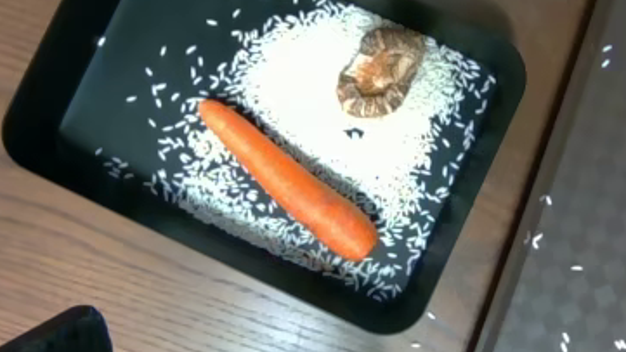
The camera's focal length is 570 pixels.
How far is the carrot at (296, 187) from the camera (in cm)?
35.2
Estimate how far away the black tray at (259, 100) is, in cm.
35.5
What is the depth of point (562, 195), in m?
0.361
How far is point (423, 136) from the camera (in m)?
0.362
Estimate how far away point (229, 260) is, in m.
0.356
